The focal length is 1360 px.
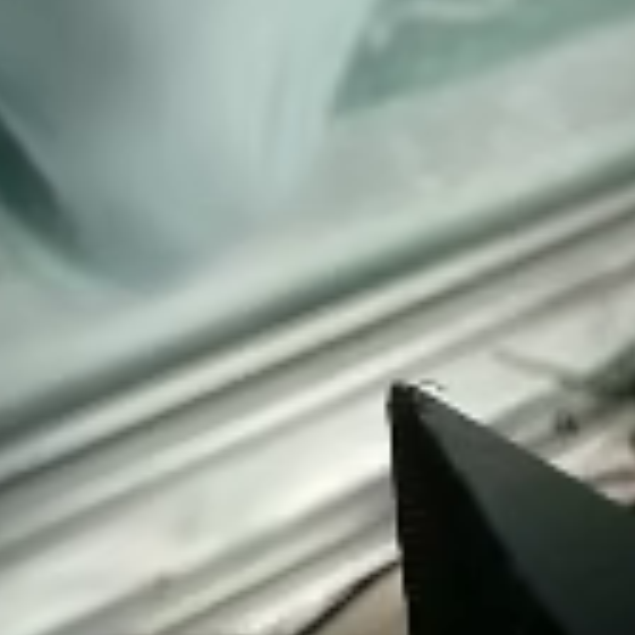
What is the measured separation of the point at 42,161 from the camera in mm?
183

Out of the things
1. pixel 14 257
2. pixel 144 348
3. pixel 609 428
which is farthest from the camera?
pixel 609 428

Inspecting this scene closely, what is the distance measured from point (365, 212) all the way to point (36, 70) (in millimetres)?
98

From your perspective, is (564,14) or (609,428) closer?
(564,14)

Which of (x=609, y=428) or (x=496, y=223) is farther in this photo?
(x=609, y=428)

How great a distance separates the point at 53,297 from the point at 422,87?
0.230ft

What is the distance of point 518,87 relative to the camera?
0.247m

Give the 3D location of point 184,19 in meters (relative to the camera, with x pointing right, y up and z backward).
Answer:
(-0.017, 0.039, -0.175)

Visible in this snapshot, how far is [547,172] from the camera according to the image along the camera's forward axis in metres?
0.287

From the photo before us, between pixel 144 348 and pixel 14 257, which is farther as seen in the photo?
pixel 144 348

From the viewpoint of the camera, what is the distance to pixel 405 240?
10.82 inches

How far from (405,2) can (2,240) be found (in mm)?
69

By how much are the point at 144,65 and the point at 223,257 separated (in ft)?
0.209

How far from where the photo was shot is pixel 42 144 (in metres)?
0.180

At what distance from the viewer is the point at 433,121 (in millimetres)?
240

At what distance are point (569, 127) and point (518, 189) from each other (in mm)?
18

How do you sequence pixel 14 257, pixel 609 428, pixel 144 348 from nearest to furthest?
1. pixel 14 257
2. pixel 144 348
3. pixel 609 428

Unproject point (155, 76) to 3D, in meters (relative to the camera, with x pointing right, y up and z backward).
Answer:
(-0.022, 0.033, -0.182)

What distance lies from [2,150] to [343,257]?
101mm

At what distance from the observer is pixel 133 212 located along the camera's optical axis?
20.7 centimetres

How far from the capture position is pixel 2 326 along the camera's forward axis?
0.210 m

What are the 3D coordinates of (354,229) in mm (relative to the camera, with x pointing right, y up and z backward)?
(7, 17, -257)

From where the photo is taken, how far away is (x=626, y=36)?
25.5cm
